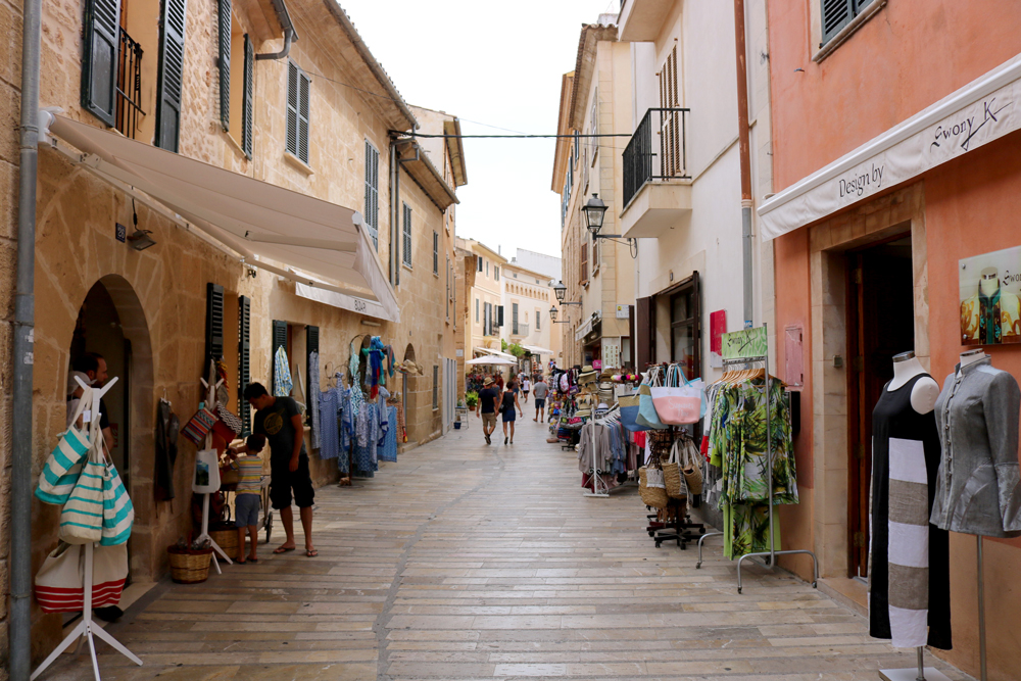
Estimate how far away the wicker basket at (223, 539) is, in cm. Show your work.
Edge pixels: (233, 522), (233, 560)
True size ≈ 32.5 cm
Size in the image = 560 - 522 = 38 px
Focal length ≈ 730 px
Depth = focal length * true size / size in the image = 730 * 32.5 / 38 = 624.3 cm
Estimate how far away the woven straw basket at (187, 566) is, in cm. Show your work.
Edge pixels: (167, 551), (213, 551)
True size ≈ 34.8 cm
Size in the image = 213 - 167 = 46 px
Depth = focal length * true size / size in the image = 730 * 34.8 / 46 = 552.3 cm
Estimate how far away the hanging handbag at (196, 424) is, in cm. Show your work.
Edge pixels: (211, 411), (188, 439)
True size ≈ 29.7 cm
Size in the image = sqrt((211 - 188)^2 + (439 - 411)^2) = 36 px
Depth = focal length * true size / size in the image = 730 * 29.7 / 36 = 602.2 cm
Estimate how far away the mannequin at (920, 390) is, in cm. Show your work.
Edge pixels: (893, 357), (932, 410)
True size ≈ 32.1 cm
Size in the image = sqrt((932 - 893)^2 + (410 - 357)^2) = 66 px
Depth = focal length * true size / size in the image = 730 * 32.1 / 66 = 355.0 cm
